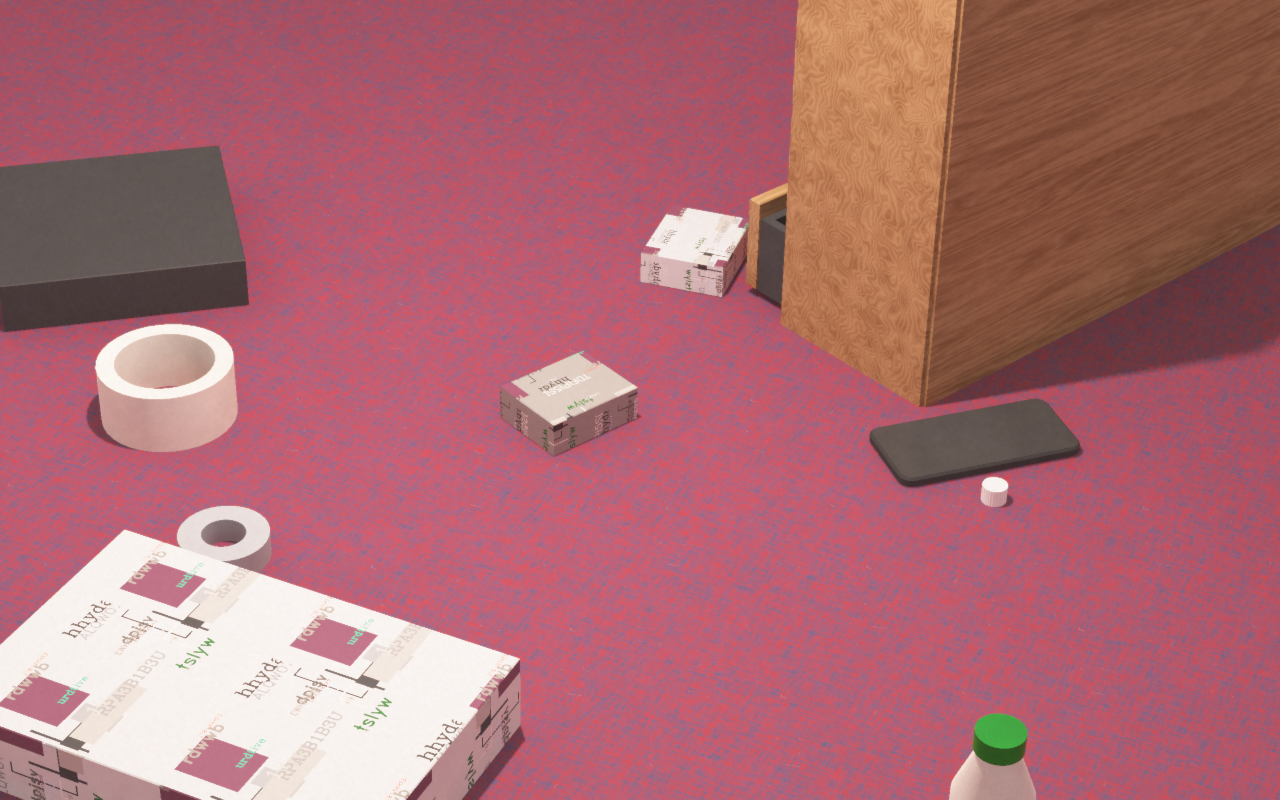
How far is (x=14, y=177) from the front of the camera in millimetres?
2221

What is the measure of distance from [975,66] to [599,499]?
415 mm

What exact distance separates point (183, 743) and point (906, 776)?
45.8cm

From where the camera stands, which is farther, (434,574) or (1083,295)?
(1083,295)

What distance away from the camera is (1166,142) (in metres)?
2.099

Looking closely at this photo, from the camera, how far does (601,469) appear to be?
1959mm

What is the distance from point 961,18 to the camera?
1850 mm

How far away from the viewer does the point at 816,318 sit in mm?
2092

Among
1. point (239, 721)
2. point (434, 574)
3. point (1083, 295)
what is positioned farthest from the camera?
point (1083, 295)

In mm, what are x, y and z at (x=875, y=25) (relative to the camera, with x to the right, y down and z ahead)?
(172, -273, 1915)

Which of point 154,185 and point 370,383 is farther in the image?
point 154,185

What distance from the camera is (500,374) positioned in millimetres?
2063

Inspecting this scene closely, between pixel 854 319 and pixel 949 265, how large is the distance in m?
0.113

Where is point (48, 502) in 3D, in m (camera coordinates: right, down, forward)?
(-0.431, 0.075, 1.913)

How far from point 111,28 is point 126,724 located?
110.1cm

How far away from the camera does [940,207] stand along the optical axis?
6.356ft

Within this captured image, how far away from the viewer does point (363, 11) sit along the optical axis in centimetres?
259.4
